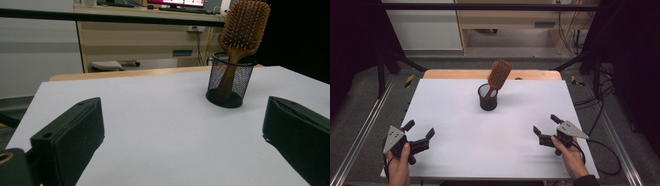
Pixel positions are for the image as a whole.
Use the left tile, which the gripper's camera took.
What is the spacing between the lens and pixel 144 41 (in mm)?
1466

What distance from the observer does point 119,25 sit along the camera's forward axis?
1322 millimetres

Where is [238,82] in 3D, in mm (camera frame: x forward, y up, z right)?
(331, 21, 144)

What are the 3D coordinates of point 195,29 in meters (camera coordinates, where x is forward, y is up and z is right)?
(1.562, 0.588, 0.282)

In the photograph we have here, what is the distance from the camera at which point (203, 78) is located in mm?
497

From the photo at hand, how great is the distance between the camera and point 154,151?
236 millimetres

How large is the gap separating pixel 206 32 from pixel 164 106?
147.3cm

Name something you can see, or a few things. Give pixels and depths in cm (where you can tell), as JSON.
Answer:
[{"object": "wooden paddle hairbrush", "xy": [245, 23], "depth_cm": 34.8}, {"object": "black mesh cup", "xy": [229, 80]}]

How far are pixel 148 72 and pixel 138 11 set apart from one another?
96.1 cm

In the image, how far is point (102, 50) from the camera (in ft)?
4.508

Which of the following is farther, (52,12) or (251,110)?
(52,12)

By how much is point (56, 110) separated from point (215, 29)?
1627mm

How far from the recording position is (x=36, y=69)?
1.219 meters

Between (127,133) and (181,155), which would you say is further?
(127,133)

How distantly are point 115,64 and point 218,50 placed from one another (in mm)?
1159

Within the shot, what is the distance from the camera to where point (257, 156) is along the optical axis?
0.792ft

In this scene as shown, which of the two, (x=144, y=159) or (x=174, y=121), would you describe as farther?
(x=174, y=121)

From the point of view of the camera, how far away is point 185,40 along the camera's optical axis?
5.260ft
